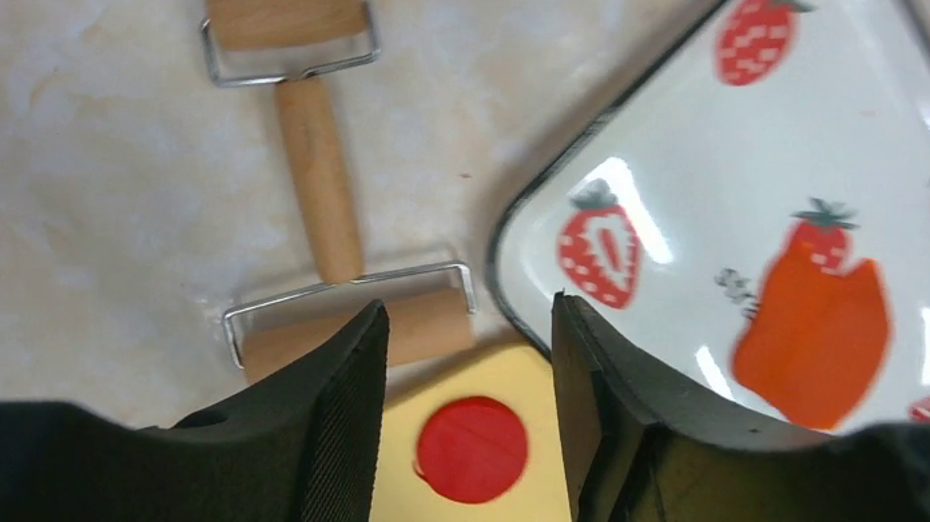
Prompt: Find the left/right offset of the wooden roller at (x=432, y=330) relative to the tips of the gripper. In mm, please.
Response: Left 22 mm

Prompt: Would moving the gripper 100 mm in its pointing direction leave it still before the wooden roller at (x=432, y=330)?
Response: No

